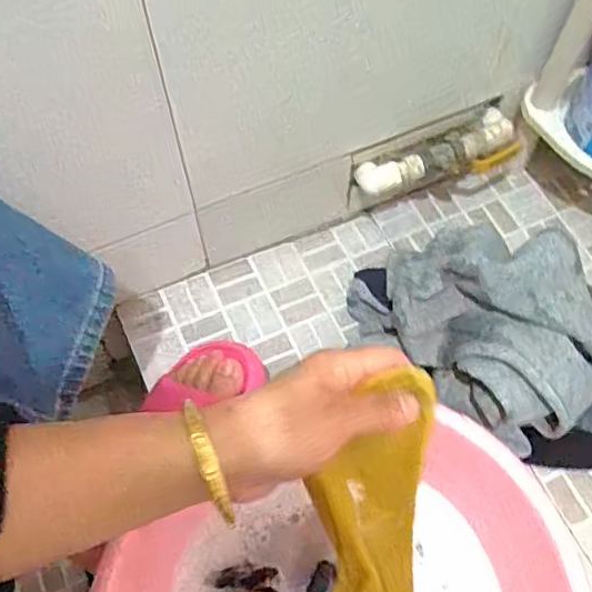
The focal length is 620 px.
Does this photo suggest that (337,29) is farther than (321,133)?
No

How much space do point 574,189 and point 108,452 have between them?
0.591 metres

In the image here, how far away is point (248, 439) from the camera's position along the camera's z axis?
0.940 ft

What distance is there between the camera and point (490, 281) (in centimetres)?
46.3

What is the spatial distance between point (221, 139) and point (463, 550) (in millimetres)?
412

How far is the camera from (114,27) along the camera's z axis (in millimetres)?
424

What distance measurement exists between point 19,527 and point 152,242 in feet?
1.150

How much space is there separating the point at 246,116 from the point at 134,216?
0.135 meters

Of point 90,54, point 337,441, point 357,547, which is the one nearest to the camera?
point 337,441

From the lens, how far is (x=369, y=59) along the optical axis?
1.680ft

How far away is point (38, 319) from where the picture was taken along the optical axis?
0.433 m

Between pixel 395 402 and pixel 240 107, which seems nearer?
pixel 395 402

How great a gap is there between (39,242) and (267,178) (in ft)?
0.735

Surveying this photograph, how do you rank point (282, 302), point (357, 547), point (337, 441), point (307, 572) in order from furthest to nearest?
point (282, 302)
point (307, 572)
point (357, 547)
point (337, 441)

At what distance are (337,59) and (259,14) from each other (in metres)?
0.083

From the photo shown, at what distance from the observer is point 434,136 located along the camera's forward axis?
0.636 m

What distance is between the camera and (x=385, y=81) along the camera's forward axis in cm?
54.5

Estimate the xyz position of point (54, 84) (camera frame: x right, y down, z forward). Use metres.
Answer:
(-0.166, -0.145, 0.451)

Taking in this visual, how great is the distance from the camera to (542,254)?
0.468 meters

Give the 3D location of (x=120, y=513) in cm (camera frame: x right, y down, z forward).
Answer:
(-8.5, 10.6, 30.0)

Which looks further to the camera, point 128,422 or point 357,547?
point 357,547

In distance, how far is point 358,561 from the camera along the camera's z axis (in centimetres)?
33.9

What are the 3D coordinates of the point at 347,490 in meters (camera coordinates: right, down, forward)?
(0.028, 0.108, 0.334)
